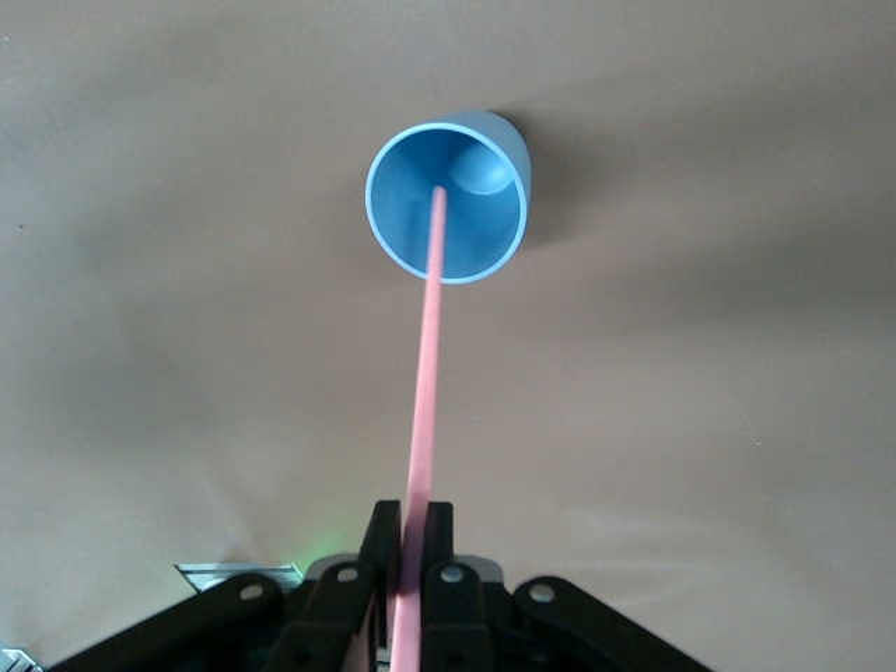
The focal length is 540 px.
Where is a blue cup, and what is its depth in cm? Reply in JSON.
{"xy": [465, 153], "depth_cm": 33.7}
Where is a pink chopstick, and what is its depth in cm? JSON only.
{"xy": [406, 633], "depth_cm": 13.0}
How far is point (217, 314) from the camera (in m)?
0.465
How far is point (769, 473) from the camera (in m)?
0.421
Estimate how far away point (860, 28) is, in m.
0.271
